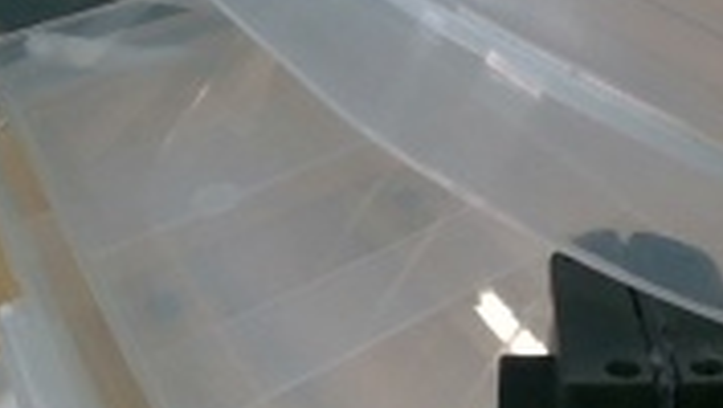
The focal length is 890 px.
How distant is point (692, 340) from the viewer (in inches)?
3.32

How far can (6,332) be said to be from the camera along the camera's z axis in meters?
0.246

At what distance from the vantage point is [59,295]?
27.6cm

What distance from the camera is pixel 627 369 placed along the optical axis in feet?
0.267

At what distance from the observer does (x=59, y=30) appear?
1.170 ft

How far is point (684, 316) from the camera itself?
0.090 metres
